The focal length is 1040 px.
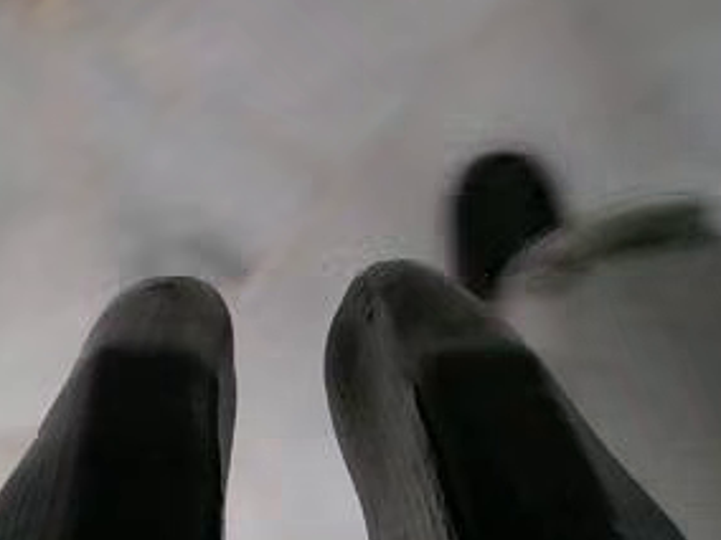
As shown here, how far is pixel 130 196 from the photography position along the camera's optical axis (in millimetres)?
668

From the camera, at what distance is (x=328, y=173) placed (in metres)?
0.659

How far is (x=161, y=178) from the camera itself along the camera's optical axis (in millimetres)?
666

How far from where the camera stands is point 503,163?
0.650m

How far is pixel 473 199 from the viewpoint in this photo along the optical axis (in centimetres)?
65.0

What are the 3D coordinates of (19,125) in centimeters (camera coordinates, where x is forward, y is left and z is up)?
(67.5, 23.1, 9.8)

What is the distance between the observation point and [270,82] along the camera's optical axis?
656 mm

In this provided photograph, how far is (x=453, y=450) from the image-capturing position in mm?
69

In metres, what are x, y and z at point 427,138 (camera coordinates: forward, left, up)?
(0.653, -0.040, 0.082)

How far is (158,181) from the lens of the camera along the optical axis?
0.666 meters

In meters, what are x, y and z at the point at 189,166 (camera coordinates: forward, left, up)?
(0.664, 0.112, 0.068)

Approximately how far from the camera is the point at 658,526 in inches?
2.75
